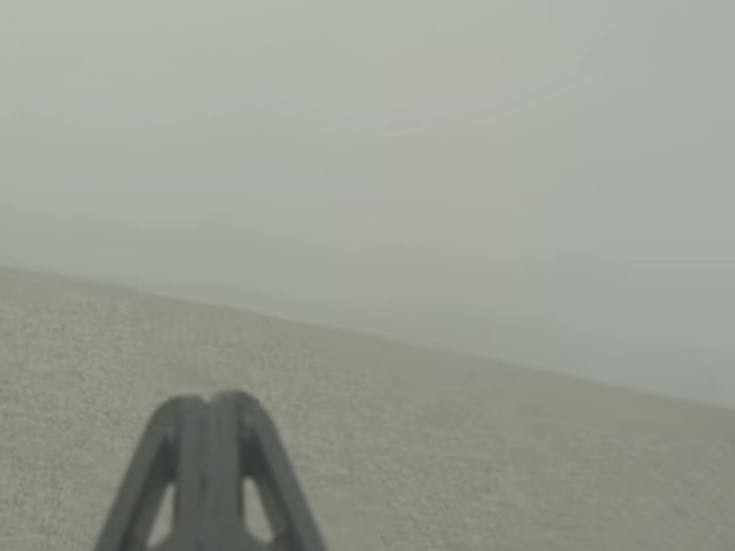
Question: In this picture, how far from the camera is the point at (635, 59)? Answer in cm. Just the number.
Answer: 65.4

Question: Verify: the point at (286, 163) has smaller depth from the camera than the point at (421, 498). (Y/N)
Answer: N.

Question: How far does the point at (635, 59) sit from the point at (110, 194)? Answer in cm. Just the number.
Answer: 36.0

Question: Quick one: the point at (347, 288) or the point at (720, 426), which is farther out from the camera?
Answer: point at (347, 288)

Question: Does the point at (112, 59) fall at a range of less than 100 centimetres from the camera? (Y/N)
Answer: Y.

Question: In the actual world, the point at (112, 59) is how far from the point at (286, 163)? Answer in cm. Just the number.
Answer: 13.2

Question: Would you say the point at (110, 194) sits under 100 centimetres away from the camera? (Y/N)
Answer: Y.

Question: how far apart the point at (720, 426) and the point at (347, 288)
Answer in cm. Just the number.
Answer: 27.5

